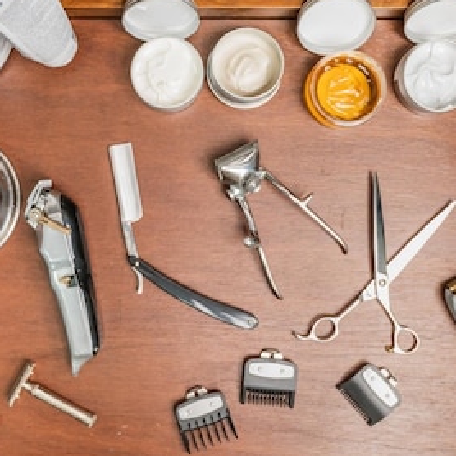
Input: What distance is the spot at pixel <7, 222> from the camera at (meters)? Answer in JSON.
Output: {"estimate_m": 0.852}
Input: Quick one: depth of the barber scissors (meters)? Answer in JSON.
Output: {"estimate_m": 0.830}
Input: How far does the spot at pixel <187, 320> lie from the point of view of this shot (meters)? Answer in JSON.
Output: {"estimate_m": 0.846}
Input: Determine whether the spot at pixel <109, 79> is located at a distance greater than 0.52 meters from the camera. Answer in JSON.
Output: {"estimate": true}
